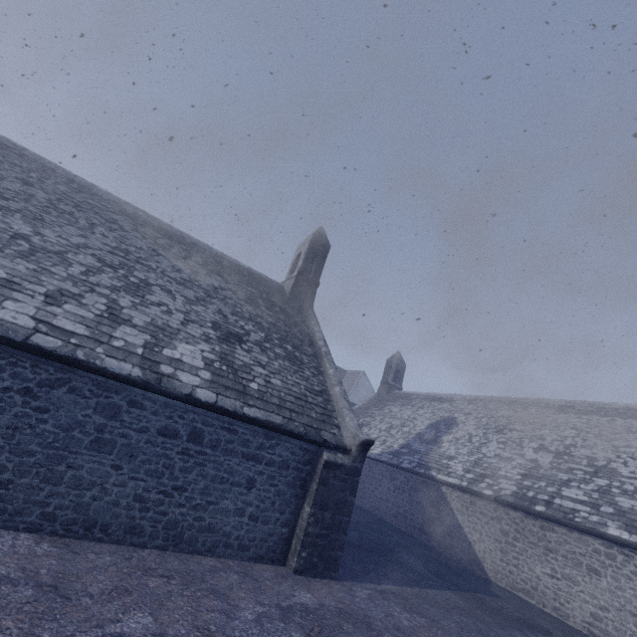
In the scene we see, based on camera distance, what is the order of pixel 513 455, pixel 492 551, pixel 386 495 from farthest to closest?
pixel 386 495
pixel 513 455
pixel 492 551

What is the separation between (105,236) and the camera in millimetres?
9805

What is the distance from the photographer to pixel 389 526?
53.1ft

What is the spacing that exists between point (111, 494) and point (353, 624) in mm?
5122

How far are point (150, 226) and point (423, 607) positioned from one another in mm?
14760

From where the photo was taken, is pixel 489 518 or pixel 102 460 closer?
pixel 102 460

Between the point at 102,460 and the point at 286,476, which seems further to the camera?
the point at 286,476

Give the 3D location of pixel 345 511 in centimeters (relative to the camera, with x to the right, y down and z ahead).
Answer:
(68, 482, 797)

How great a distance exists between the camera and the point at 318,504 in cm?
765

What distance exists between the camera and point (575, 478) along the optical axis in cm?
1263

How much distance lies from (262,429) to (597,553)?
11.6m

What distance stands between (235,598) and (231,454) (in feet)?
8.23

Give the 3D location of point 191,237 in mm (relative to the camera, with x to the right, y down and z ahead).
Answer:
(-5519, -3528, 13852)

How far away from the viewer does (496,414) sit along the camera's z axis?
1973 centimetres

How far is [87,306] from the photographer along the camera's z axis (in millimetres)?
7133

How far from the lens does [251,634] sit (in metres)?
4.70

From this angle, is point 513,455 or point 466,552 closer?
point 466,552

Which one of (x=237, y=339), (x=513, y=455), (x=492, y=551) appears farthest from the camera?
(x=513, y=455)

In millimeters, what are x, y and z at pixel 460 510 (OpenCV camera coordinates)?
(6349, 8577, 14258)

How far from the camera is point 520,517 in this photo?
484 inches

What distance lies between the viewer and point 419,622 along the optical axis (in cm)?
682

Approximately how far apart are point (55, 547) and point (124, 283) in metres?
5.84

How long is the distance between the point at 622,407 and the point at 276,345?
707 inches
